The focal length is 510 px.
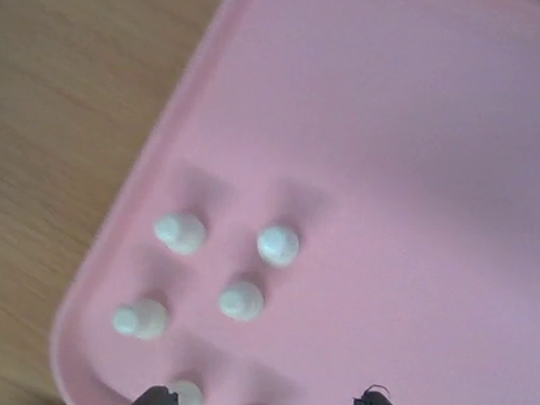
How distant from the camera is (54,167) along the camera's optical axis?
221 millimetres

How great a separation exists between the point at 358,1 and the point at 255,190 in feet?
0.29

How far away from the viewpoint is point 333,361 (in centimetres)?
19.0

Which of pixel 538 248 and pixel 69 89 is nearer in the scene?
pixel 538 248

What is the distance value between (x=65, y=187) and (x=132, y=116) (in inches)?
1.64

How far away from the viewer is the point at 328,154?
0.20 metres

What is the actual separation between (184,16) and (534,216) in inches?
6.46

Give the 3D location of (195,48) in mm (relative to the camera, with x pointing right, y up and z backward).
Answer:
(-32, 65, -223)

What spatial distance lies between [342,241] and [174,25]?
0.12m

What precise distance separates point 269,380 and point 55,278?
0.10 m

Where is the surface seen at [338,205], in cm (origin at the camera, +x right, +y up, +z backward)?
(2.7, -0.1, -20.1)

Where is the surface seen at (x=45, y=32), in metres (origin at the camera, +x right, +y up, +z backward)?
(-0.102, 0.077, -0.233)

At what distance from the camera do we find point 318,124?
207mm

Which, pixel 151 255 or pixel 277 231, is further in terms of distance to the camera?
pixel 151 255

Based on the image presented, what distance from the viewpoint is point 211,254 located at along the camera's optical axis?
203 millimetres

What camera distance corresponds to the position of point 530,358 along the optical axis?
18.2 centimetres

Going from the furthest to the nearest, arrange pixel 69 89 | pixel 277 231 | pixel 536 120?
pixel 69 89 → pixel 536 120 → pixel 277 231

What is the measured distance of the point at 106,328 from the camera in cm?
20.3

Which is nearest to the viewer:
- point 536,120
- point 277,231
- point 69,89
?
point 277,231

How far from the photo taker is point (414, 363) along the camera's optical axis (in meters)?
0.19

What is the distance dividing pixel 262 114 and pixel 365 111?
41mm

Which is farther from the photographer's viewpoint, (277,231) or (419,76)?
(419,76)

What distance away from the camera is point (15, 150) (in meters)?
0.23
